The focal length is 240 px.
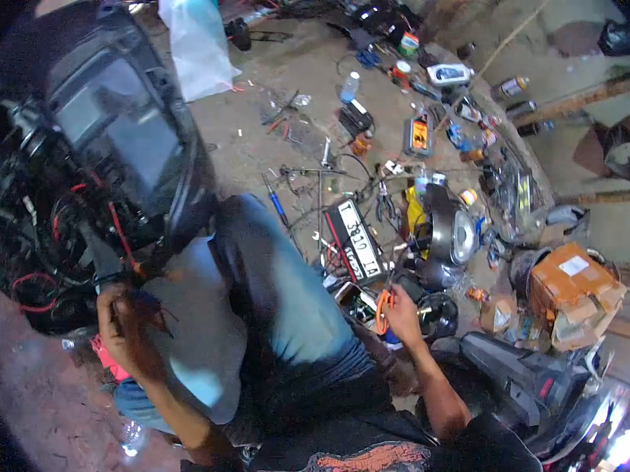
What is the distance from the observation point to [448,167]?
93.6cm

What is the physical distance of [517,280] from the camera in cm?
84.2

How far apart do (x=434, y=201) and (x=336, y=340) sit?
0.566 m

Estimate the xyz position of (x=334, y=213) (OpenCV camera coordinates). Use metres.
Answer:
(0.068, -0.080, 0.862)

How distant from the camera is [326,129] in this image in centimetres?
89.2

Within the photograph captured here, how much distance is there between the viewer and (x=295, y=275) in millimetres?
395

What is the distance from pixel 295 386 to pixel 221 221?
13.84 inches

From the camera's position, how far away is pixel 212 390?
1.132 feet

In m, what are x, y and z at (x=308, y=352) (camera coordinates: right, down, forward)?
(-0.015, 0.219, 0.416)

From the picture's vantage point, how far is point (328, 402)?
41.5 cm

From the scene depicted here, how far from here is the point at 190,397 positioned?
0.287m

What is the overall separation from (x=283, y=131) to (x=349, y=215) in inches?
16.80

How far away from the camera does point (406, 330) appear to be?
424mm

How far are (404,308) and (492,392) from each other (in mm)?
387

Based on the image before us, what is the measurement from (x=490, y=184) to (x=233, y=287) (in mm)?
1151

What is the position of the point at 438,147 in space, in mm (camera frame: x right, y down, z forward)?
(543, -396, 921)

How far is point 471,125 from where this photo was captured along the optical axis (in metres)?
0.888
